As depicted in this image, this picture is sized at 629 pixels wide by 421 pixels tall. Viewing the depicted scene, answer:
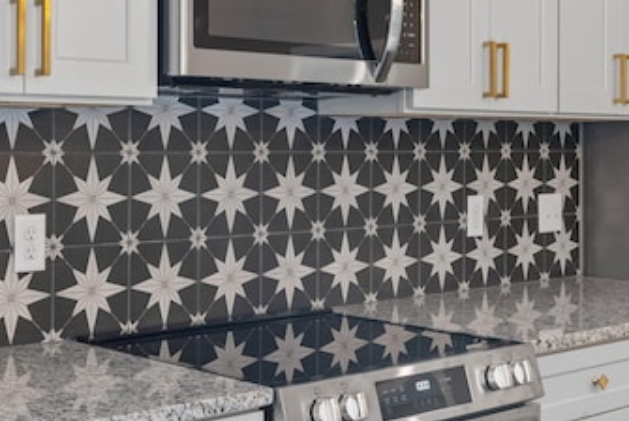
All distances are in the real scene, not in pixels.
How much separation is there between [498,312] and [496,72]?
0.60 metres

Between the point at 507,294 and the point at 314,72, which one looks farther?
the point at 507,294

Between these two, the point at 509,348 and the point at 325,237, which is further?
the point at 325,237

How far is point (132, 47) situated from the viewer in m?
2.12

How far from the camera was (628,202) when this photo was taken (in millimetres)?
3677

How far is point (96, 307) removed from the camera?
8.14 feet

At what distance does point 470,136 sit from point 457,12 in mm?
662

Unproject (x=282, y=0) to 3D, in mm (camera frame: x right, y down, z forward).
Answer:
(-64, -422, 2343)

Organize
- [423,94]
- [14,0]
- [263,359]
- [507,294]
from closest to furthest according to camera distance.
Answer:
1. [14,0]
2. [263,359]
3. [423,94]
4. [507,294]

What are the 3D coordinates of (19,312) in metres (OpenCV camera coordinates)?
(-0.60, 0.21, 2.35)

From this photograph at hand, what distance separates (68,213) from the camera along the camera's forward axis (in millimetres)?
2420

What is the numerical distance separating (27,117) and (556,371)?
1301 mm

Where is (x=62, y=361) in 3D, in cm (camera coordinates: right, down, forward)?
(-48, 29, 220)

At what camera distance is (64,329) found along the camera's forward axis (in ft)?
7.96

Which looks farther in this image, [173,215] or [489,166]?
[489,166]

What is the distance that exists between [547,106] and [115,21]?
1.38 meters

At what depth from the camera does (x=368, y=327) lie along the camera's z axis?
2711 mm

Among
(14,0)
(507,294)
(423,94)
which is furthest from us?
(507,294)

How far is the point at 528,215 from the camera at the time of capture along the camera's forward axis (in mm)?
3601

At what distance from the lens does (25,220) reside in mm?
2338

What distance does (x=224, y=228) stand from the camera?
2733 mm

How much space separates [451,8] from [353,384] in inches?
41.2

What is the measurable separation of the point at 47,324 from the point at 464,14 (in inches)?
48.3
